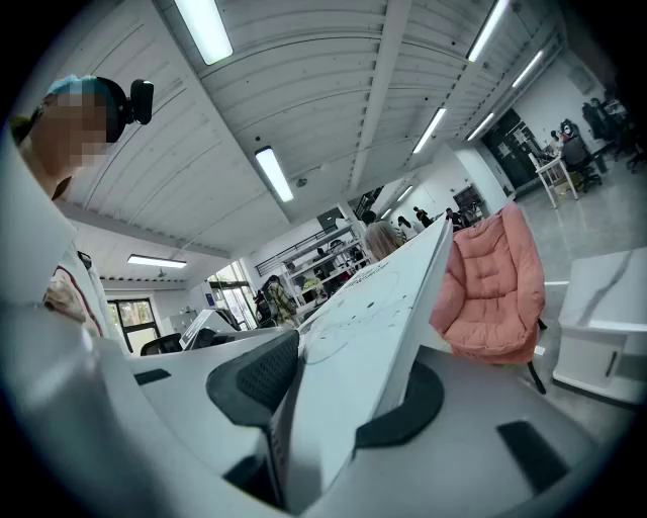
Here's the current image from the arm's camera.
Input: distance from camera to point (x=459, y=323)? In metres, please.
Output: ~0.63 metres.
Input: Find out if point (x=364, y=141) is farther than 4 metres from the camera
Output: No.
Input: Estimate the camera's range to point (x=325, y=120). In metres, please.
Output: ~1.81 metres.
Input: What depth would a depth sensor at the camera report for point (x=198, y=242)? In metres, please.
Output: ~2.78 metres.
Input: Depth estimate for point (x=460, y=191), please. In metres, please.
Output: ~3.45 metres.
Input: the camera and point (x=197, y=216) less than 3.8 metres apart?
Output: Yes.
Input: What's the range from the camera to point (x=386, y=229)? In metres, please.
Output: ~2.11 metres.
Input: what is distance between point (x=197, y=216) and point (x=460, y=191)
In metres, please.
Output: ~6.58 metres.
